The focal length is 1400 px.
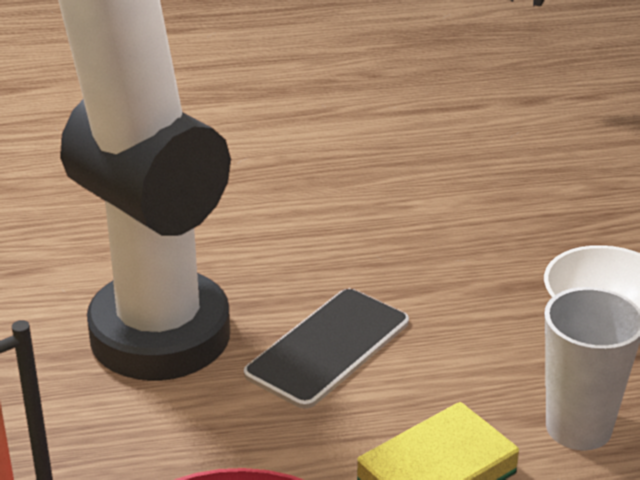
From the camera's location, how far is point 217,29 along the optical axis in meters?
1.672

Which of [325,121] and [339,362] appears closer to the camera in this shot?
[339,362]

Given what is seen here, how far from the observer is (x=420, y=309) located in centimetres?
122.4

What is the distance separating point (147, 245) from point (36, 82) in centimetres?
53.5

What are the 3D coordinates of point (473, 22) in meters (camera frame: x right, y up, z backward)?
(0.185, 0.263, -1.687)

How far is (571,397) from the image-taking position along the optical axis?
3.433 ft

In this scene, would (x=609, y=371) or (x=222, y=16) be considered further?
(x=222, y=16)

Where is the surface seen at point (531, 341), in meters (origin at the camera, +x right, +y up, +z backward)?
(0.180, -0.086, -1.188)

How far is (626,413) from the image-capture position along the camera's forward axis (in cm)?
111.4

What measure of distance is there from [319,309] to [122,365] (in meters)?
0.181

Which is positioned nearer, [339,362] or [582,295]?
[582,295]

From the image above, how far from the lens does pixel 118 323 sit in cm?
115.2

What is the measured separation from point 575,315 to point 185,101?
60.7 centimetres

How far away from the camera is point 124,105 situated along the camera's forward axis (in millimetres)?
1013

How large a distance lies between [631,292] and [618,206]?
14.8 centimetres

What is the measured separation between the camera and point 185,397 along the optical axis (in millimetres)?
1130

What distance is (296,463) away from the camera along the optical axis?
1067 millimetres

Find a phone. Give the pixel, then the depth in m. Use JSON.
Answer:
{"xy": [326, 348], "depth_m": 1.168}
